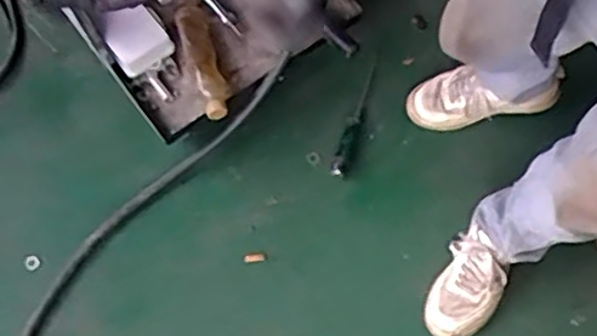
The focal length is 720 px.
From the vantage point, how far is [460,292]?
1134 mm

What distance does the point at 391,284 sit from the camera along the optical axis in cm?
120.7

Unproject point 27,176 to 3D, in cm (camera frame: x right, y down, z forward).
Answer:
(-50.3, 1.7, 139.5)

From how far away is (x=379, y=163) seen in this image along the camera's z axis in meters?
1.292

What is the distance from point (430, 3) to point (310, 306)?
631mm

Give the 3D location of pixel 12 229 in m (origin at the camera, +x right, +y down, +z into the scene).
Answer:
(-0.517, 0.114, 1.359)

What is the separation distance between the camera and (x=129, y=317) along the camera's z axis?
120.8 cm

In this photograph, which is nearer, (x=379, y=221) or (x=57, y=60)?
(x=379, y=221)

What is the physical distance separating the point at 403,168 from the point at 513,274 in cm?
27.3

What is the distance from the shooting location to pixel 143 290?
1.219 metres

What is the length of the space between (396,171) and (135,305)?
1.652ft

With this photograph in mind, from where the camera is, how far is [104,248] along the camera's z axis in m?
1.271

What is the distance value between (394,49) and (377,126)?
148 millimetres

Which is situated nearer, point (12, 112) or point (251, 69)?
point (251, 69)

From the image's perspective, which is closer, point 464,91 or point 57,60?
point 464,91

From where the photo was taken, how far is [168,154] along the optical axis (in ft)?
4.301

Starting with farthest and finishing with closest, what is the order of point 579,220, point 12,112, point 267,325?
point 12,112
point 267,325
point 579,220

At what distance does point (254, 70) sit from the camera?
4.073ft

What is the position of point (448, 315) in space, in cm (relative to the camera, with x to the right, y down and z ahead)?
(24.1, 23.8, 113.5)

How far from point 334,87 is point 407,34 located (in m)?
0.173

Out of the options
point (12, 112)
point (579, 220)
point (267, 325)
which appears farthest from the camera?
point (12, 112)

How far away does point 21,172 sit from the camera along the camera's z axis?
1395mm

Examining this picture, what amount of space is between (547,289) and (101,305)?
29.45 inches
